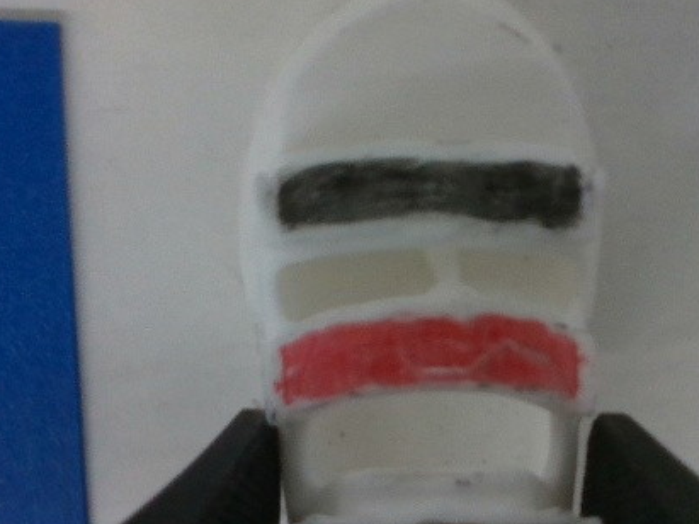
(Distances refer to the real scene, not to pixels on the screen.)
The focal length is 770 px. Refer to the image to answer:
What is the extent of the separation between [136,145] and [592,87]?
0.255 ft

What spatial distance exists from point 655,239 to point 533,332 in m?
0.052

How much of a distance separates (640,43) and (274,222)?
0.072m

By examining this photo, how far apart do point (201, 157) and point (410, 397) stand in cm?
6.1

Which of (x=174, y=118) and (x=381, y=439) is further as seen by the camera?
(x=174, y=118)

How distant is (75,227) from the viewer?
0.134 meters

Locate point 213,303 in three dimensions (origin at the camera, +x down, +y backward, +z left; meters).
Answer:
(0.007, -0.136, 0.024)

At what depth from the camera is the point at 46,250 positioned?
13.5cm

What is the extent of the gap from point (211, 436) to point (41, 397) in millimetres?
31

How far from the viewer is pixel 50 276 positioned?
0.136m

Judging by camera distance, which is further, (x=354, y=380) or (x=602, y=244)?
(x=602, y=244)

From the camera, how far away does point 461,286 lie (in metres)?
0.095

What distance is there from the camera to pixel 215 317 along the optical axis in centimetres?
13.7

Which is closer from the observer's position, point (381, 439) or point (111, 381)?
point (381, 439)

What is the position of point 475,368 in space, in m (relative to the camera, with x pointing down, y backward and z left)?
(0.013, -0.092, -0.015)

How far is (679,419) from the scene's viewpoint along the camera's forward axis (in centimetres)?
14.1

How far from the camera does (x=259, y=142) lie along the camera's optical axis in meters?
0.131

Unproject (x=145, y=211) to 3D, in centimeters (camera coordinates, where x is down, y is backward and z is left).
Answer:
(-0.9, -13.4, 3.5)

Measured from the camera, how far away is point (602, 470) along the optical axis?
0.104 m

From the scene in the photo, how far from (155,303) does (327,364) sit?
0.168ft

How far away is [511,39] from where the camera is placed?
0.106 metres
